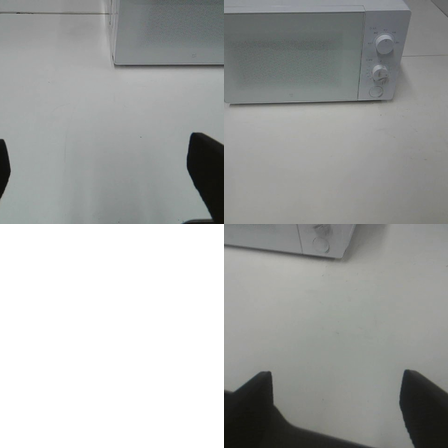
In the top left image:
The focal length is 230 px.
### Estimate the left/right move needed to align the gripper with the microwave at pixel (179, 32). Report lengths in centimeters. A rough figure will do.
For the microwave at pixel (179, 32): 17 cm right.

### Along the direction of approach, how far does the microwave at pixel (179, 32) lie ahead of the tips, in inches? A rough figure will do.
15 in from the fingertips.

